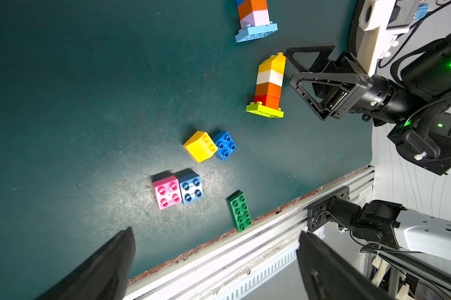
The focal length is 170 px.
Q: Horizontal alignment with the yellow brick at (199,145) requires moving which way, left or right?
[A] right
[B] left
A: [B] left
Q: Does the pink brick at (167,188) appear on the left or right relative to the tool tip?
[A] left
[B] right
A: [A] left
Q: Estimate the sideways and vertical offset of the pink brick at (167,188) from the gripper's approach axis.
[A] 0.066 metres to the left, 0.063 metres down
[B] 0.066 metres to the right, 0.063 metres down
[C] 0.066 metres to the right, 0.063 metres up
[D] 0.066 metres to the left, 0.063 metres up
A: [A] 0.066 metres to the left, 0.063 metres down
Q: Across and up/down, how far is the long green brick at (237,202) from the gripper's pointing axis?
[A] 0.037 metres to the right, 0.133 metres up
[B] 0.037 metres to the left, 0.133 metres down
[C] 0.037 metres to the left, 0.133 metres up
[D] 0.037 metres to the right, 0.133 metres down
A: [D] 0.037 metres to the right, 0.133 metres down
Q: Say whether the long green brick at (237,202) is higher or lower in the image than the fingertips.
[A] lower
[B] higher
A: [B] higher
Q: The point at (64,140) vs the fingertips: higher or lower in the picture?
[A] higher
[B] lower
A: [A] higher
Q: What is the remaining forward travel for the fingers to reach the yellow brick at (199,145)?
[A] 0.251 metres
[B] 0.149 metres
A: [B] 0.149 metres
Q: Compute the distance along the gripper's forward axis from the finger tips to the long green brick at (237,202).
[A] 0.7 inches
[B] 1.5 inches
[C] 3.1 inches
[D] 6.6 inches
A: [D] 6.6 inches
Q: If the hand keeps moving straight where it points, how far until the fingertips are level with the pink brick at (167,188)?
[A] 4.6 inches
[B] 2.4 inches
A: [A] 4.6 inches
